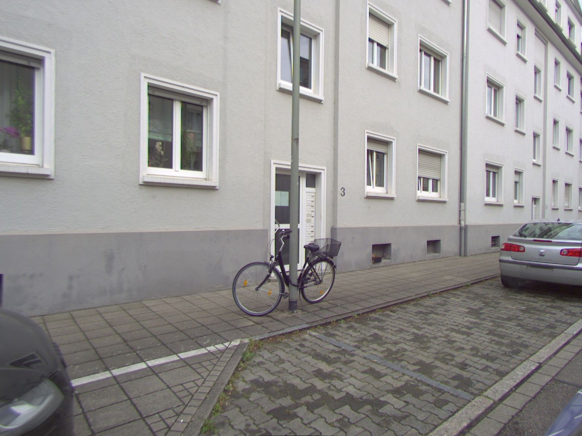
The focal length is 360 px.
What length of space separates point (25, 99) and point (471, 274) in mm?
9034

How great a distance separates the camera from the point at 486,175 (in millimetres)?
15146

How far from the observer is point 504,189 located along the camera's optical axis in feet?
46.2

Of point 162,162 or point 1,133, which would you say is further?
point 162,162

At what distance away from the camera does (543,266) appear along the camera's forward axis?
6504mm

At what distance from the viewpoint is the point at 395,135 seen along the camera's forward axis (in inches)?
379

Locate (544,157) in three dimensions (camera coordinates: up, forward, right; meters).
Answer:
(2.87, 17.53, 12.53)

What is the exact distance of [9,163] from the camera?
468 cm

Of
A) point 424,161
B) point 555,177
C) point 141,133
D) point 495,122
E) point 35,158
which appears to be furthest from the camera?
point 555,177

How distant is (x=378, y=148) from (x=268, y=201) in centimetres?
384

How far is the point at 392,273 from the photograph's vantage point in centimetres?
822

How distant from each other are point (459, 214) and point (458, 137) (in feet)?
8.14

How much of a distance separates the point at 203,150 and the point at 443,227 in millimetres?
8164

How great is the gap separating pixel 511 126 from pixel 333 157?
10302 millimetres

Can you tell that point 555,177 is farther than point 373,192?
Yes

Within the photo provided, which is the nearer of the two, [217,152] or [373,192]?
[217,152]

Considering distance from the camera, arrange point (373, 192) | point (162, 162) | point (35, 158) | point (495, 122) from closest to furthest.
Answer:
point (35, 158) < point (162, 162) < point (373, 192) < point (495, 122)

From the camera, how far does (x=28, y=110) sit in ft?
16.3

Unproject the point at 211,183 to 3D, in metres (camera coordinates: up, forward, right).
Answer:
(0.57, 6.14, -1.34)

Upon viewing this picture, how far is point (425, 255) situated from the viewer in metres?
10.6

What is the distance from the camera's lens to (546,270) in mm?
6498

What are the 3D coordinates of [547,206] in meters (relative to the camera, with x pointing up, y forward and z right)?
(0.57, 17.66, 12.79)

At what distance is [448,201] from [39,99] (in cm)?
1080
